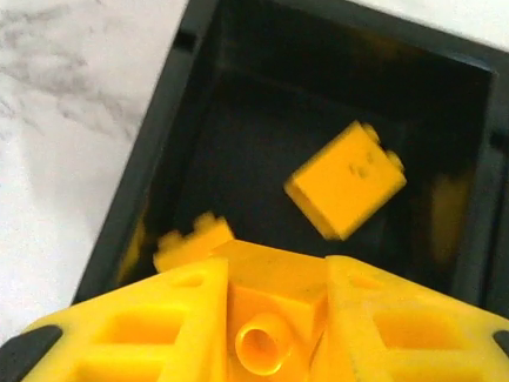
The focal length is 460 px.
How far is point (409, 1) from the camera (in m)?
0.256
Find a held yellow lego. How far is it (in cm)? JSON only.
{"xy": [256, 341], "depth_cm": 8.4}
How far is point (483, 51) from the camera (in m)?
0.166
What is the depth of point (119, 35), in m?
0.234
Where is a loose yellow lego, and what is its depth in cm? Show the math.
Location: (346, 179)
Edge pixels: (320, 149), (374, 212)
Apparent span = sqrt((374 - 320)^2 + (212 - 149)^2) = 83 px
Physical span: about 3.5 cm
Depth = focal length * physical span / apparent span = 460 * 3.5 / 83 = 19.4 cm
